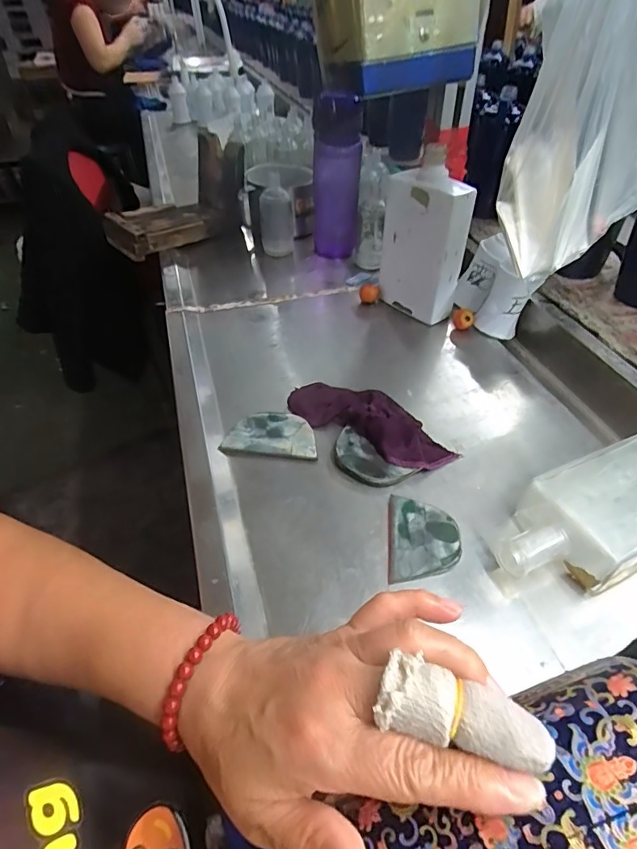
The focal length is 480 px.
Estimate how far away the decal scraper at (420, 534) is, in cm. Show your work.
Opposite edges: (392, 494), (392, 585)
True span ≈ 7.7 cm
Span in pixels = 585 - 494 = 91 px
Depth = focal length * true span / span in pixels = 480 * 7.7 / 91 = 40.6 cm
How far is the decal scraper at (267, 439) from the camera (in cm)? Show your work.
Opposite edges: (218, 447), (317, 455)
True span ≈ 10.4 cm
Span in pixels = sqrt((317 - 218)^2 + (455 - 447)^2) = 99 px
Depth = focal length * true span / span in pixels = 480 * 10.4 / 99 = 50.4 cm
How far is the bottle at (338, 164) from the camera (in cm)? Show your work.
Opposite edges: (338, 92), (338, 260)
True span ≈ 27.0 cm
Span in pixels = 260 - 92 = 168 px
Depth = focal length * true span / span in pixels = 480 * 27.0 / 168 = 77.1 cm
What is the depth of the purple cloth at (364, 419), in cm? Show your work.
Opposite edges: (296, 388), (454, 460)
True span ≈ 18.5 cm
Span in pixels = sqrt((454 - 296)^2 + (460 - 388)^2) = 174 px
Depth = focal length * true span / span in pixels = 480 * 18.5 / 174 = 51.0 cm
